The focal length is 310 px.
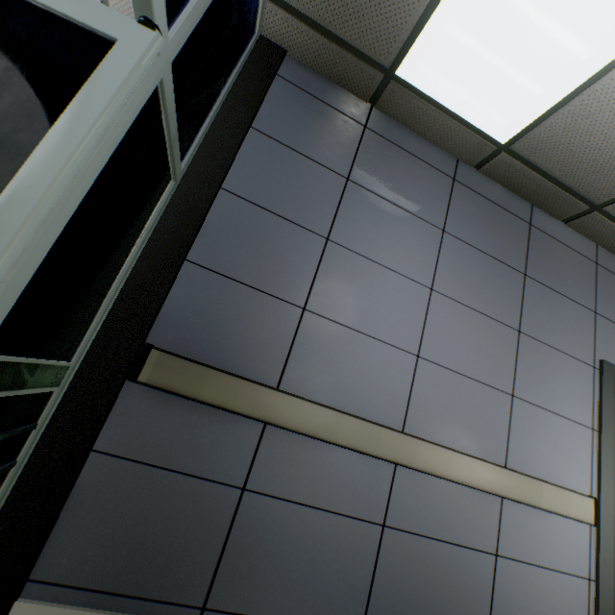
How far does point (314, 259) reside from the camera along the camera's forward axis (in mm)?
1889

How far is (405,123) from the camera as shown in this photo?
2.34 m

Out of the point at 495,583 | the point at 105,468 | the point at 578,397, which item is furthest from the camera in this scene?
the point at 578,397

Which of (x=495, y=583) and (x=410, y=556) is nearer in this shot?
(x=410, y=556)

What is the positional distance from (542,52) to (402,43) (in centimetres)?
77

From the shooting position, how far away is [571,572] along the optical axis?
202 cm

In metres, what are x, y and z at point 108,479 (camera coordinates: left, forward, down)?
(0.87, 1.35, 0.75)

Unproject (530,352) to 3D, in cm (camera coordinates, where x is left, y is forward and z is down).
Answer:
(-168, 231, 34)

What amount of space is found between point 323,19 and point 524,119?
1458mm

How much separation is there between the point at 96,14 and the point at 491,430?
273 cm

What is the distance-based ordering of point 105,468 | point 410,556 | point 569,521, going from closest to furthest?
point 105,468 → point 410,556 → point 569,521

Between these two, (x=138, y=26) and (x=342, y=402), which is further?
(x=342, y=402)

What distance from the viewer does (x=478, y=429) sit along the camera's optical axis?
2.02 m

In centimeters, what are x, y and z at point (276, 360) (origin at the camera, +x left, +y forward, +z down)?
(17, 169, 29)

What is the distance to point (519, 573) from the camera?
1898mm

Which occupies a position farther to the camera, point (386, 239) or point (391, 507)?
point (386, 239)

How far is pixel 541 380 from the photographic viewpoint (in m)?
2.29

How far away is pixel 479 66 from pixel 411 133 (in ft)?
1.89

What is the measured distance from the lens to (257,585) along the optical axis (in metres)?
1.45

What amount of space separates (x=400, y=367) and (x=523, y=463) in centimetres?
112

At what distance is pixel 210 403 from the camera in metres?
1.49

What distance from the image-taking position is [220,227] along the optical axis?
174 centimetres

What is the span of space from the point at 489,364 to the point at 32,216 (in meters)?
2.48
